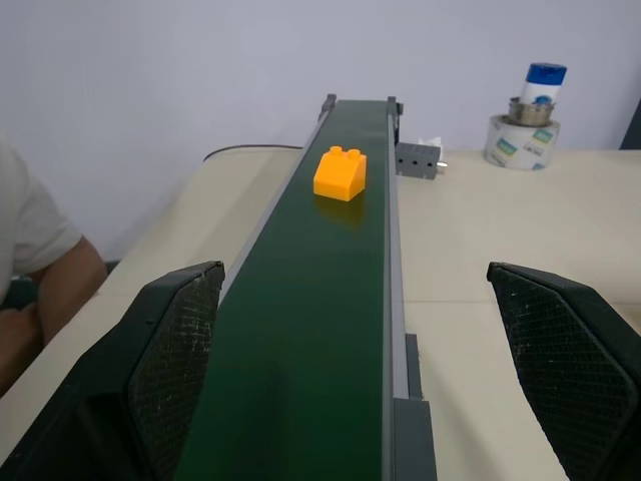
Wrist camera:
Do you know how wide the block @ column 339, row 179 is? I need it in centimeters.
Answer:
Approx. 3.5 cm
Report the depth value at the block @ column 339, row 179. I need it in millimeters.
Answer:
Approx. 280 mm
